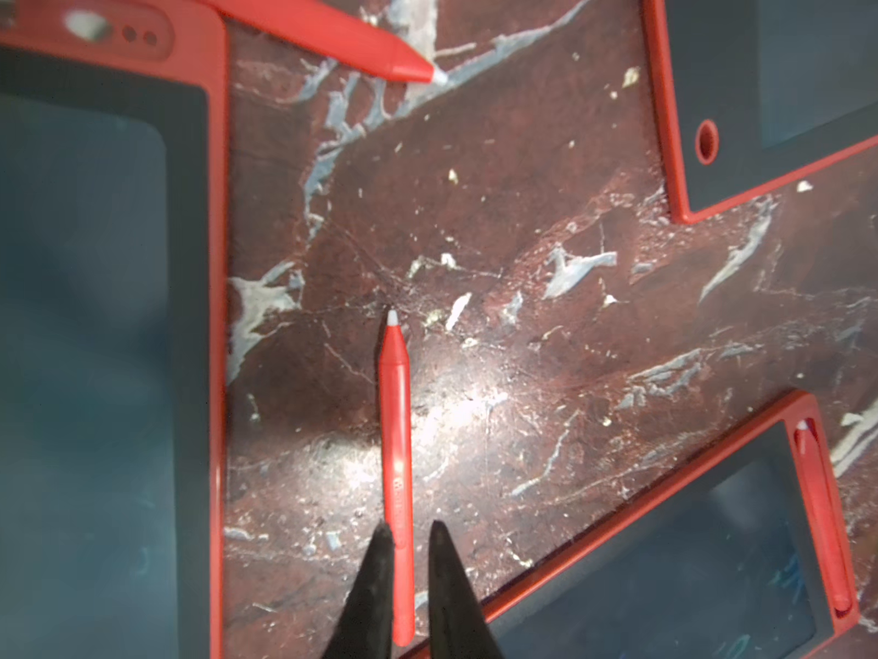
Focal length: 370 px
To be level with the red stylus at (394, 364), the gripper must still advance 0.029 metres.
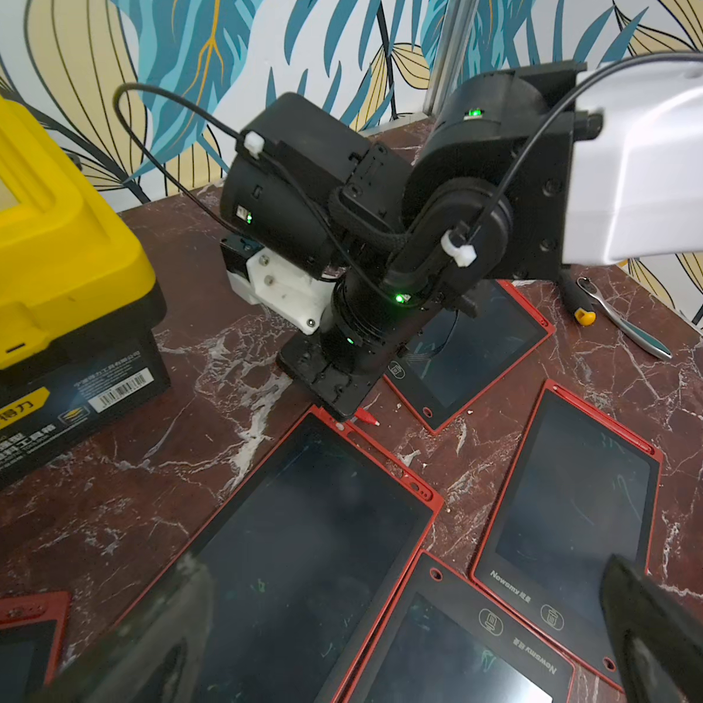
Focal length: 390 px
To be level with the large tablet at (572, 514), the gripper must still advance 0.203 metres.
